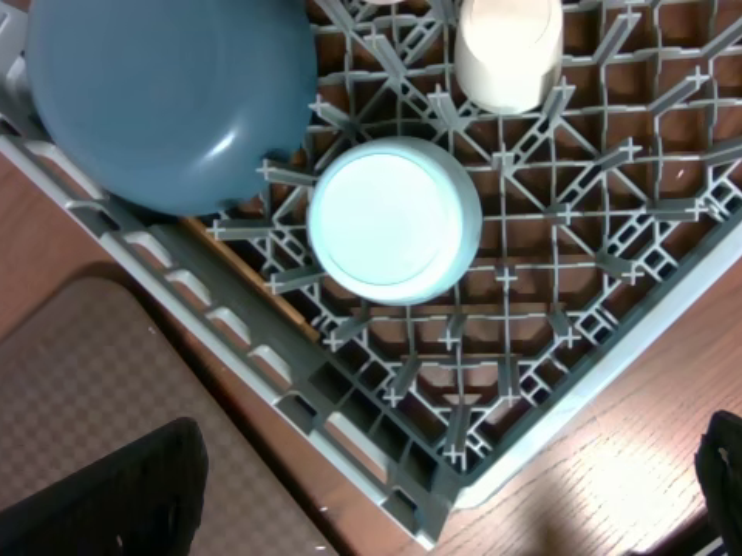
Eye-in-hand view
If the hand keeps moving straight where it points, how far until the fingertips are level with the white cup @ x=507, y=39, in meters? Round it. roughly 0.24 meters
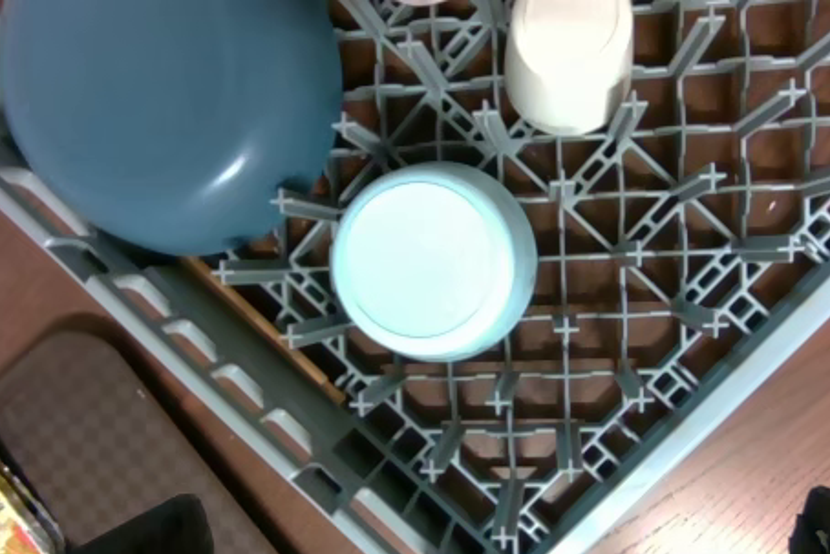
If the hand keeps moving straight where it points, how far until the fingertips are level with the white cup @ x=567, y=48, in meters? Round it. roughly 0.24 meters
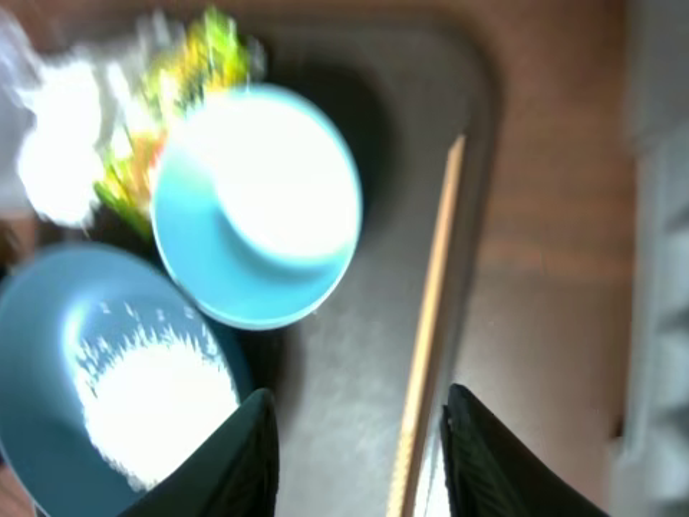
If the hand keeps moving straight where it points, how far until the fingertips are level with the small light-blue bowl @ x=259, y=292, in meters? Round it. roughly 0.17 meters
